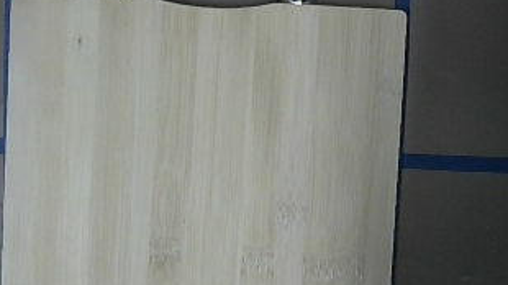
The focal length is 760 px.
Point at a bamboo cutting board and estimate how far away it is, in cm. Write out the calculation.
Location: (199, 226)
Edge pixels: (4, 235), (392, 254)
Apparent size = sqrt((392 - 4)^2 + (254 - 235)^2) = 388 px
Physical size: about 24.3 cm
Distance = focal length * physical size / apparent size = 760 * 24.3 / 388 = 47.6 cm
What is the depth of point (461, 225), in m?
0.486
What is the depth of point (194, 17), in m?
0.469
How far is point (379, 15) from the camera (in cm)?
47.0
